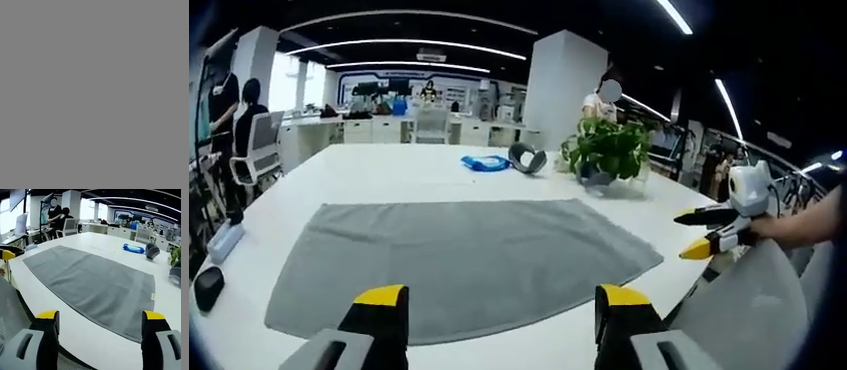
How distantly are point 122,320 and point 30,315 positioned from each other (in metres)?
0.256

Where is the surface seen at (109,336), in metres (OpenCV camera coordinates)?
(0.040, 0.135, 0.180)

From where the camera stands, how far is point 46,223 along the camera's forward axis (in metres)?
1.582

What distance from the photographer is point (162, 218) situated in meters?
3.751

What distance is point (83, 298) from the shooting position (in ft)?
0.901

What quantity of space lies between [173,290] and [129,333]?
0.303 metres

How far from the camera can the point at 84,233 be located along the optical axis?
3.730 feet

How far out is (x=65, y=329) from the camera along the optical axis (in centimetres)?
19.1

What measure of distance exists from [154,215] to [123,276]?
23.307ft

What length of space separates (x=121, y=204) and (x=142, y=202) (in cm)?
173.5

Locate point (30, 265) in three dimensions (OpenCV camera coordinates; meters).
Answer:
(-0.330, -0.069, 0.424)

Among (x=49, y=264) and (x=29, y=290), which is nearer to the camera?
(x=29, y=290)

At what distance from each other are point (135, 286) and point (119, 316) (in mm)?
150

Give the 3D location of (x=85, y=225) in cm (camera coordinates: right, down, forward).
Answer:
(-25.1, -212.0, 318.0)

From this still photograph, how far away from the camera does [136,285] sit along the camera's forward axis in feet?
1.052

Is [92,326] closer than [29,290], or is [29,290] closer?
[92,326]

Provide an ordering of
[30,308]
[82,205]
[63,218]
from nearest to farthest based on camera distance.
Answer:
[30,308] < [63,218] < [82,205]

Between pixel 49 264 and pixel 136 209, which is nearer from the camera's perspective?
pixel 49 264

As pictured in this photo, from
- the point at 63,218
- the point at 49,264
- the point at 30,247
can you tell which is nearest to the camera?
the point at 49,264

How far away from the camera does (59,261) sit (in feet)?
1.503

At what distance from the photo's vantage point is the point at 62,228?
204.3 centimetres

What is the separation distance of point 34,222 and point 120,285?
16.521 feet

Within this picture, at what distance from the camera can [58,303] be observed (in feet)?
0.836
